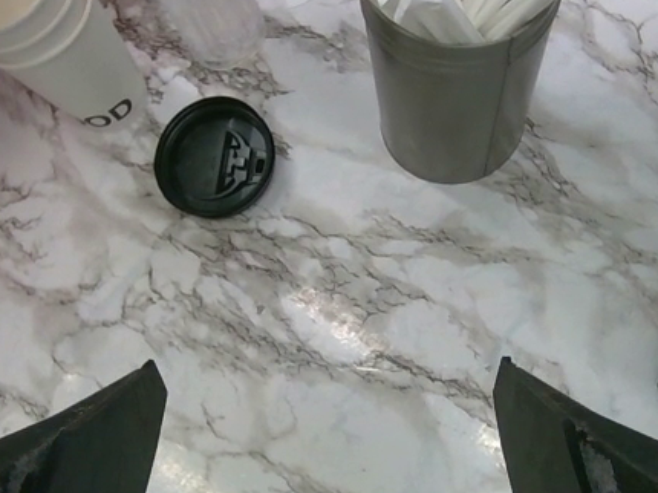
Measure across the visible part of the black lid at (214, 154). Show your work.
True size ≈ 9.1 cm
Endpoints: (214, 98), (214, 216)
Apparent size = 216 − 98 = 118 px
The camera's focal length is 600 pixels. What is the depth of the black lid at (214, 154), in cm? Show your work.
Depth = focal length × true size / apparent size = 600 × 9.1 / 118 = 46.3 cm
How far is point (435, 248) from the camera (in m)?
0.429
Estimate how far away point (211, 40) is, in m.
0.449
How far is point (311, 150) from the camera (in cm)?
45.9
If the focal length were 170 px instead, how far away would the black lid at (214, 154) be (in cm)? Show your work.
Depth = focal length × true size / apparent size = 170 × 9.1 / 118 = 13.1 cm
